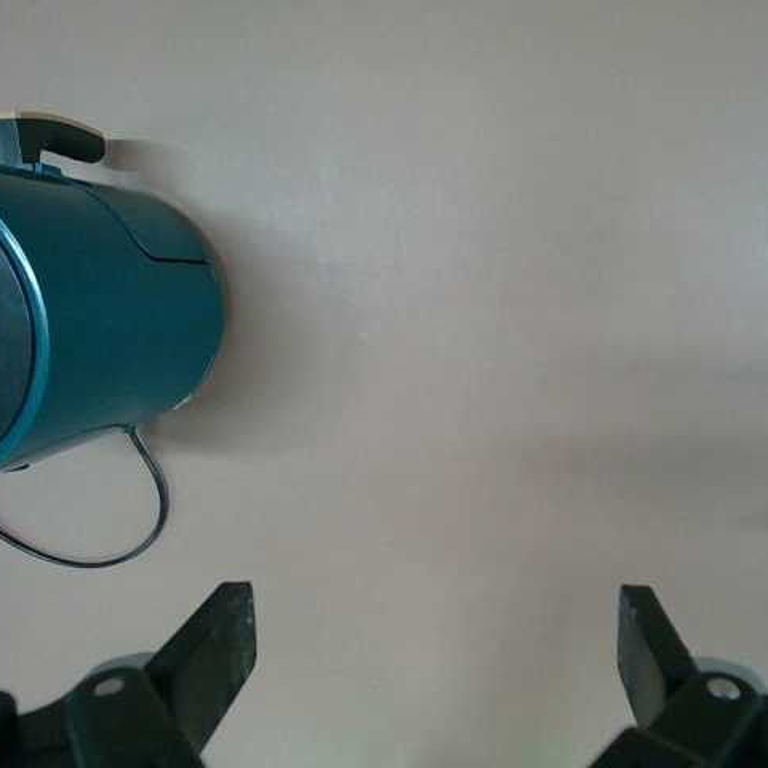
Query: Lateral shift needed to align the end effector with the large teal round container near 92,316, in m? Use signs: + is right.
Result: -0.250
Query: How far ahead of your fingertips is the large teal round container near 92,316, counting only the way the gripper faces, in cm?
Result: 26.2
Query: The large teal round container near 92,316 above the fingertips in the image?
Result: yes
